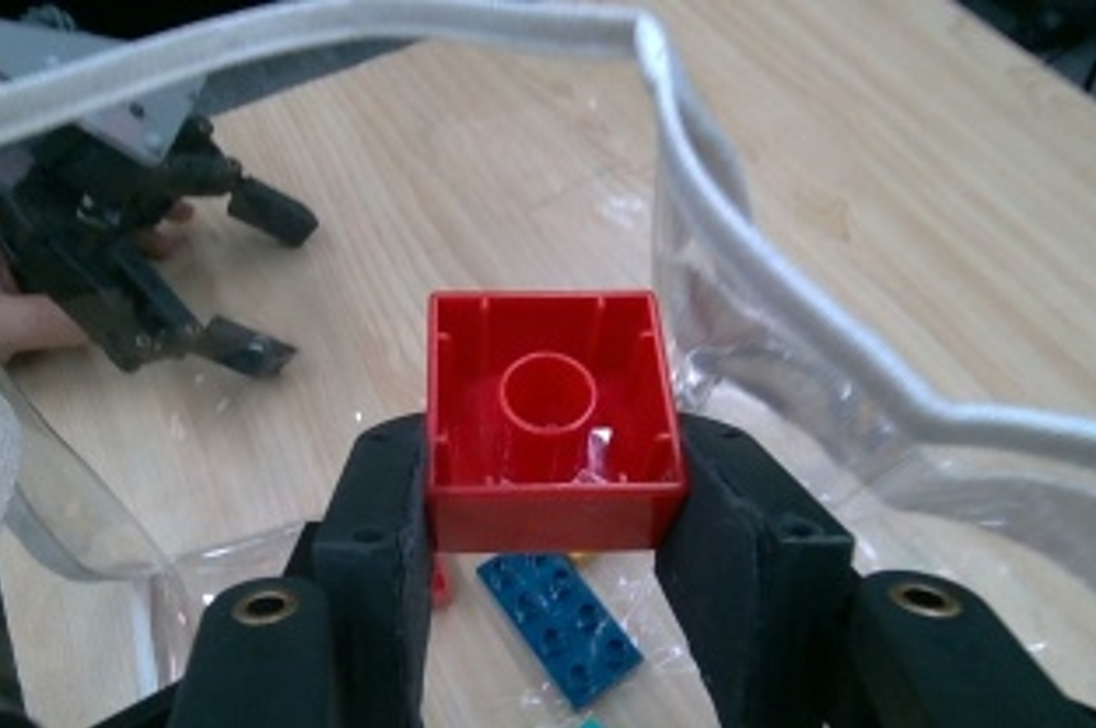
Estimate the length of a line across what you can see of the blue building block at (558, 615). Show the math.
Physical span ≈ 3.0 cm
Endpoints: (527, 639), (592, 591)
Apparent span = √((592 - 527)² + (639 - 591)²) = 81 px
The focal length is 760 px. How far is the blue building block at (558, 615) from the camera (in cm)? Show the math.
Distance = focal length × physical span / apparent span = 760 × 3.0 / 81 = 28.1 cm
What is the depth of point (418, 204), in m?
0.40
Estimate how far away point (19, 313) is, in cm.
32.1
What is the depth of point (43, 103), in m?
0.17
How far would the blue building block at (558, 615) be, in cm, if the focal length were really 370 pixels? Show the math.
Distance = focal length × physical span / apparent span = 370 × 3.0 / 81 = 13.7 cm
